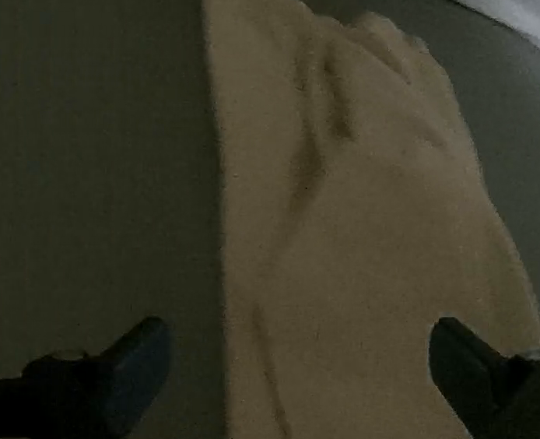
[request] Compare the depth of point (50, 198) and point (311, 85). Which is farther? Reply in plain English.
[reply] I think point (311, 85).
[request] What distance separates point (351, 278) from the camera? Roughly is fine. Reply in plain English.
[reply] Roughly 269 millimetres.
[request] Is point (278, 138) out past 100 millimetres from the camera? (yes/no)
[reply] yes
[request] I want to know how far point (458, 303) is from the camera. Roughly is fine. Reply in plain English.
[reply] Its depth is about 281 millimetres.
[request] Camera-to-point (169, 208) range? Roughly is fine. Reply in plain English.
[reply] Roughly 256 millimetres from the viewpoint.
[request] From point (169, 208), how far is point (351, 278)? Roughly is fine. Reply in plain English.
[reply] roughly 89 millimetres
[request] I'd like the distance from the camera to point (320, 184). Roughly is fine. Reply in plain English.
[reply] Point (320, 184) sits about 292 millimetres away.
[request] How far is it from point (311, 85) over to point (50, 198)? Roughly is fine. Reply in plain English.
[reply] Just about 168 millimetres.
